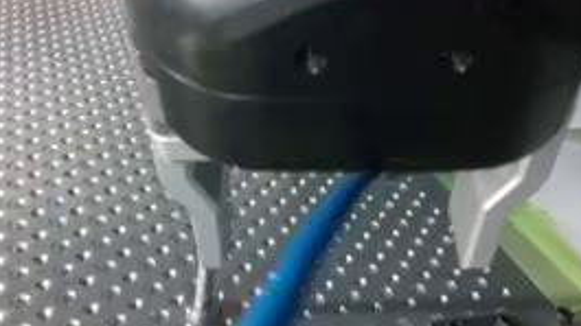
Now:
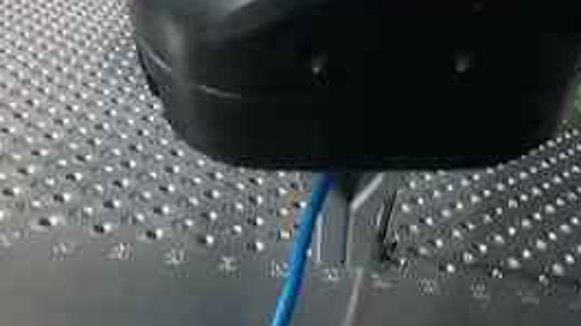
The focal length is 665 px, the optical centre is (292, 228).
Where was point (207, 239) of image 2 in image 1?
out of view
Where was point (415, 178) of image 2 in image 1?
[230, 217]
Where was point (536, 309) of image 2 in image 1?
out of view
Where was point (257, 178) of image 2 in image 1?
[83, 252]
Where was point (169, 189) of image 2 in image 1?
out of view
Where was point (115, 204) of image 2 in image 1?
out of view
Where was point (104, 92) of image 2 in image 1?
out of view
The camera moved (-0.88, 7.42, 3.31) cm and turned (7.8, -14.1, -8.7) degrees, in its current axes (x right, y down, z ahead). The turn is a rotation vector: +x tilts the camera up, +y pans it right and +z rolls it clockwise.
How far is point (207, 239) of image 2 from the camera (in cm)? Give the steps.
Match in image 1: out of view, so can't triangulate
Depth by eye: about 26.5 cm
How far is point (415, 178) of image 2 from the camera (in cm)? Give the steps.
Match in image 1: (230, 217)
Lens distortion: small
Corrected for the turn = (230, 217) rotated by (-7.8, 14.1, 8.7) degrees = (390, 311)
Disparity in y = 311 - 178 = 133 px
Pixels from centre = 311 - 228 = 83 px
Depth = (focal length * move down - pixels from centre * move ahead) / disparity = (665 * 7.42 - 83 * 3.31) / 133 = (4934.3 - 274.73) / 133 = 4659.57 / 133 = 35.0 cm
